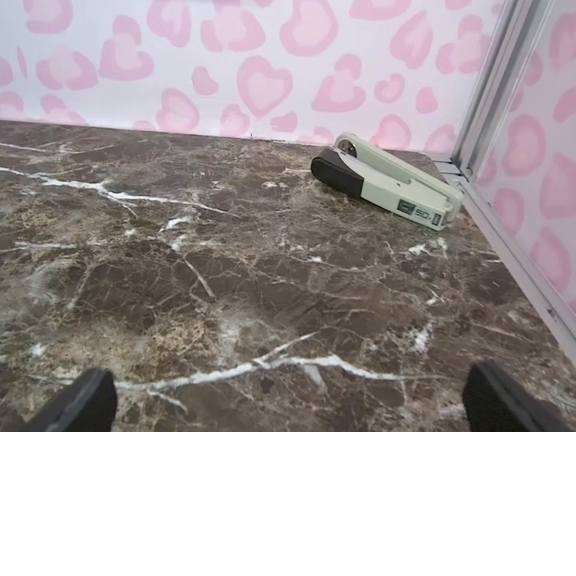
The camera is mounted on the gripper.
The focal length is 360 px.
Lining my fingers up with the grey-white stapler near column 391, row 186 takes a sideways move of 10.5 cm to the right.
